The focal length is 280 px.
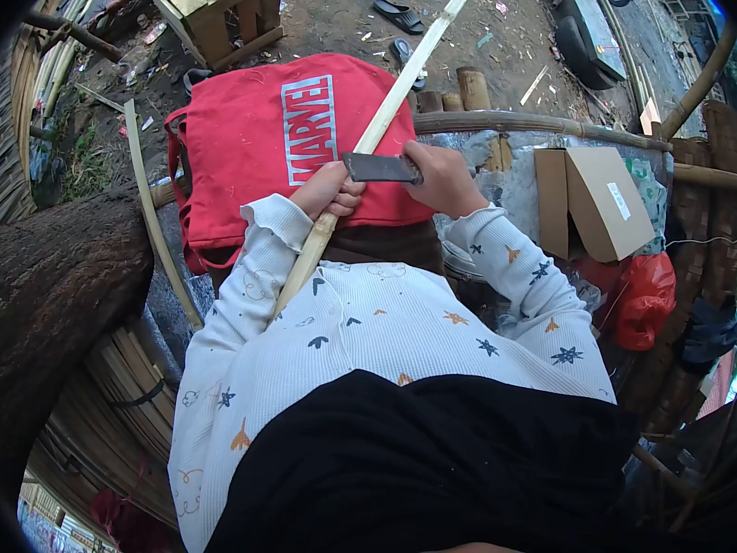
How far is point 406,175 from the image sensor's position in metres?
0.305

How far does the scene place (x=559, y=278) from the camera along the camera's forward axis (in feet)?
1.073

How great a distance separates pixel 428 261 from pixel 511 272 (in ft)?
0.419

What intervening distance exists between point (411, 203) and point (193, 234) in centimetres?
31.3

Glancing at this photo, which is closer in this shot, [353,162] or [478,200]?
[353,162]

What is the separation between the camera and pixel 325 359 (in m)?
0.224

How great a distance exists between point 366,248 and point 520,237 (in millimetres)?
214

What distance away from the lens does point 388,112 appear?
0.373 m

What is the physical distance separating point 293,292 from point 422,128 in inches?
15.17

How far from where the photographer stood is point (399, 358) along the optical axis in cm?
22.8

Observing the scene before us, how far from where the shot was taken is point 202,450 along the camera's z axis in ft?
0.524

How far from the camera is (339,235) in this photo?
394 mm

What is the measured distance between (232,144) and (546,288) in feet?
1.568

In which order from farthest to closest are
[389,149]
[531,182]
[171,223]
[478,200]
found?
[531,182] → [171,223] → [389,149] → [478,200]

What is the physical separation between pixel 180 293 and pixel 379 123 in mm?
493

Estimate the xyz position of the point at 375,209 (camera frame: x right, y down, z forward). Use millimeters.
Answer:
(9, -91, 380)

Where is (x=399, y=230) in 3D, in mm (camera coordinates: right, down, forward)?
(45, -66, 404)

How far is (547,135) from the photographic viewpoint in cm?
53.3

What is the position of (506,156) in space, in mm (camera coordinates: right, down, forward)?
(309, -269, 540)

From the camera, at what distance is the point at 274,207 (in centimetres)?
33.3

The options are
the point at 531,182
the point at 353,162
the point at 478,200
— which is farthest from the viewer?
the point at 531,182

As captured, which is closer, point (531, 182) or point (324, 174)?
point (324, 174)

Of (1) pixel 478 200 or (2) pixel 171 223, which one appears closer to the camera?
(1) pixel 478 200
